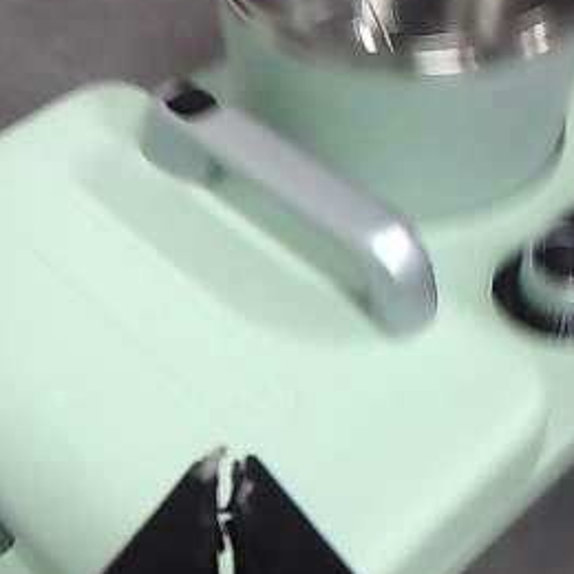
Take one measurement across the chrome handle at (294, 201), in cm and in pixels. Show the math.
Physical size ≈ 13.5 cm
Edges: (152, 97), (436, 304)
Size in pixels = √((436 − 152)² + (304 − 97)²) = 351 px
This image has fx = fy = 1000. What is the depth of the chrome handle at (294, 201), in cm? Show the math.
Depth = focal length × physical size / size in pixels = 1000 × 13.5 / 351 = 38.5 cm
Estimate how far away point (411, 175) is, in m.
0.400
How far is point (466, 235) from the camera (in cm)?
41.5
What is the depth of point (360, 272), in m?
0.337
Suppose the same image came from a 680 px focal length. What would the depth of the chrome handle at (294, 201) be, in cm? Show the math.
Depth = focal length × physical size / size in pixels = 680 × 13.5 / 351 = 26.2 cm
